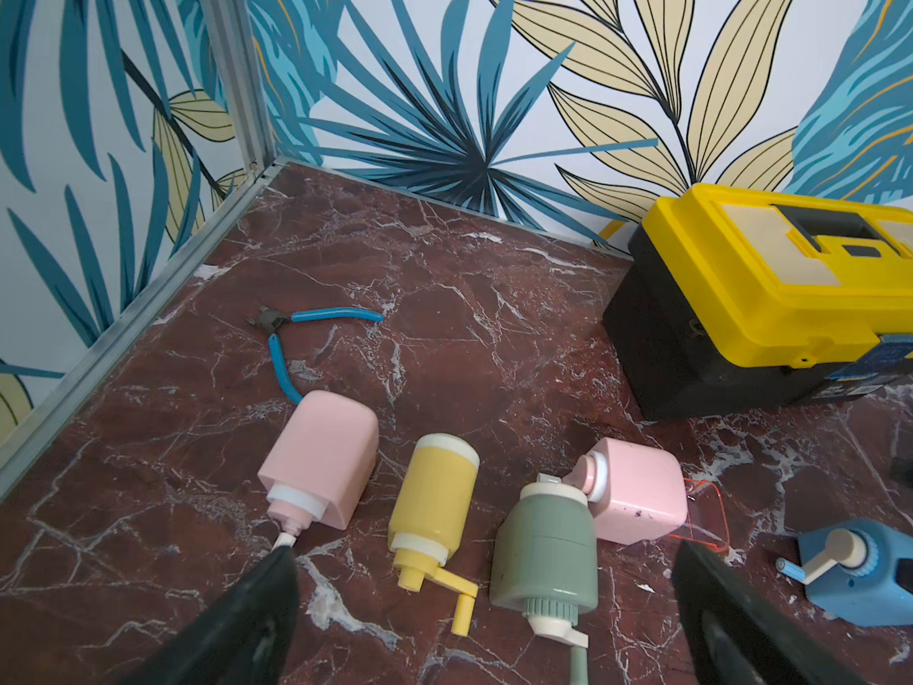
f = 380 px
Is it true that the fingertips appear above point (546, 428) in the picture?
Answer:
no
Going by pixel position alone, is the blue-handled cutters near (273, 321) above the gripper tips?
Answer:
yes
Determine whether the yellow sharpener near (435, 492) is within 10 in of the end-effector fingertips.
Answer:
yes
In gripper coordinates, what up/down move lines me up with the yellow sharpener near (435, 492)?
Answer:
down: 4.0 in
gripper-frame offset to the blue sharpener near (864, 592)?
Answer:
right: 11.7 in; down: 8.5 in; forward: 4.8 in
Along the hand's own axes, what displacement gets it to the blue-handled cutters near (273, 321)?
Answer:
left: 8.1 in; down: 2.5 in; forward: 10.8 in
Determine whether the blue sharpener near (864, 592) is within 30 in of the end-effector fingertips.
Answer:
yes
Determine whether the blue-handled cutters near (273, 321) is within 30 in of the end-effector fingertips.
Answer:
yes
